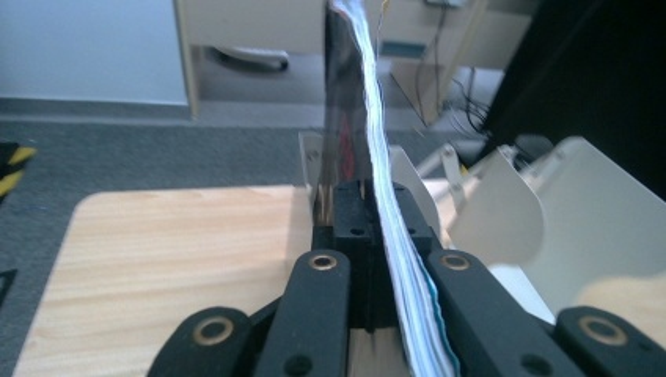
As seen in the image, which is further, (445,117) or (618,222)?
(445,117)

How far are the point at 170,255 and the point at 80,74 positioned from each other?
1.316 metres

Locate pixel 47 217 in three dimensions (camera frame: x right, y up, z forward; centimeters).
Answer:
(-89.2, -9.0, 105.4)

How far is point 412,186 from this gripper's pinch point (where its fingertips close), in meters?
0.183

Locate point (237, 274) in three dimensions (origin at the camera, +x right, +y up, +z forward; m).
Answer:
(-0.101, -0.090, 0.358)

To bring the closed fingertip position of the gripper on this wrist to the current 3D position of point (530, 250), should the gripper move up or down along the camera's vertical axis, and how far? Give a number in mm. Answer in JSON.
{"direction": "down", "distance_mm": 49}

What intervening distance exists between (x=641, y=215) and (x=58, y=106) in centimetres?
175.8

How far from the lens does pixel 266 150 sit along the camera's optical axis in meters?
1.446

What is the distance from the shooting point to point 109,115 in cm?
141.3

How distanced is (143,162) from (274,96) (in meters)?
0.726

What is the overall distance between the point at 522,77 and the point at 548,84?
0.099 meters

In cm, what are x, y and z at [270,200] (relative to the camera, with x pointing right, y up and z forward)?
(-8.1, -1.5, 44.0)

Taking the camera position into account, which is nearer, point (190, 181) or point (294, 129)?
point (190, 181)

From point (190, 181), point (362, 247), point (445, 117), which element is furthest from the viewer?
point (445, 117)

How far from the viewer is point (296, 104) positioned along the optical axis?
1.726 m

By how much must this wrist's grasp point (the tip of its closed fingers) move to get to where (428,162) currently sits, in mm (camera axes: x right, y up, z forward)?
(83, 33, 222)

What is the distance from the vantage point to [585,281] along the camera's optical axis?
35.3 cm

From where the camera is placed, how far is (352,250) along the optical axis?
8.2 centimetres

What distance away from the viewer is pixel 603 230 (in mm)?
333

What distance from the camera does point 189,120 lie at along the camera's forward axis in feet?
4.905

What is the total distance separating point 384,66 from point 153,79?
135.7 cm

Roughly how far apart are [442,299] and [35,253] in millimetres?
1269

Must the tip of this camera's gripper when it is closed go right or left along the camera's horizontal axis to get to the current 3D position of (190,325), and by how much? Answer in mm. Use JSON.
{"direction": "left", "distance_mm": 35}

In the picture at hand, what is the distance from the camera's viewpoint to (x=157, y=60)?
130.1 cm

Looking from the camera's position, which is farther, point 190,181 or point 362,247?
point 190,181

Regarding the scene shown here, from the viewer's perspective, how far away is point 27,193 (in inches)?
43.31

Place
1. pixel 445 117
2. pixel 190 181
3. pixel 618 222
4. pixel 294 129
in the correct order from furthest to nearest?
pixel 445 117 > pixel 294 129 > pixel 190 181 > pixel 618 222
